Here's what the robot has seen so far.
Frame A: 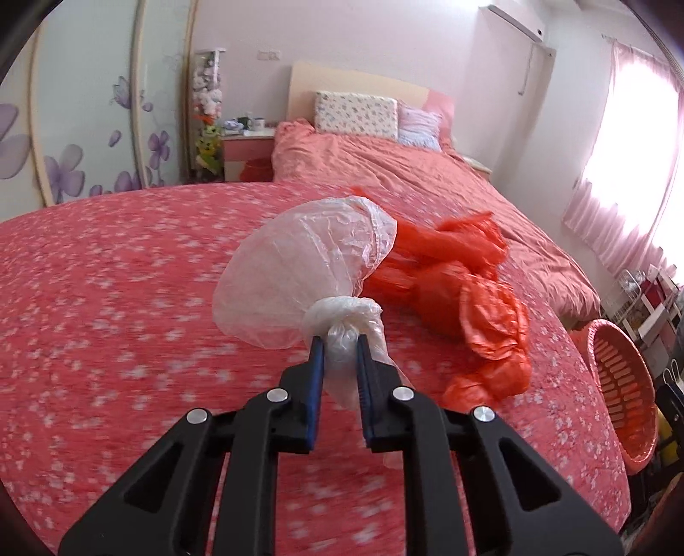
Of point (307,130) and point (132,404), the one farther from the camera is point (307,130).
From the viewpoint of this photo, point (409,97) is 1.83 m away.
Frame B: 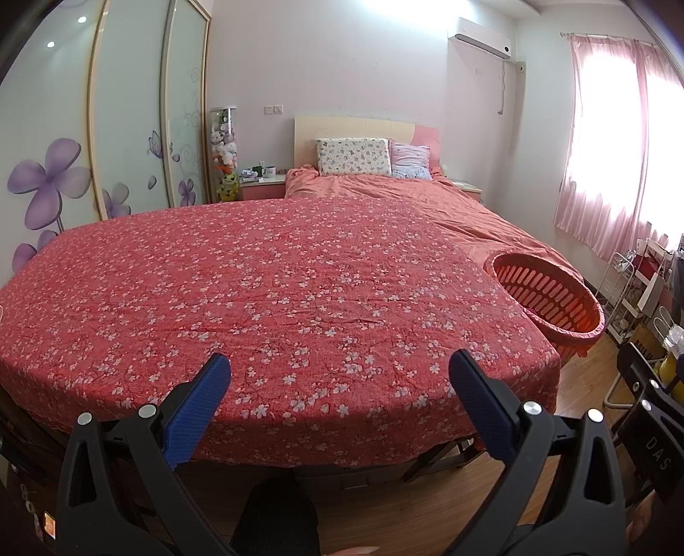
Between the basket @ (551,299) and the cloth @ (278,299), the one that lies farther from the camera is the basket.
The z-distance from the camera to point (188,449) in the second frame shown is 0.06 m.
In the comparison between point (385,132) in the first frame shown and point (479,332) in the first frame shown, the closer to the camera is point (479,332) in the first frame shown.
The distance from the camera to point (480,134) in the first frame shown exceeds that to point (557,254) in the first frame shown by 1.24 m.
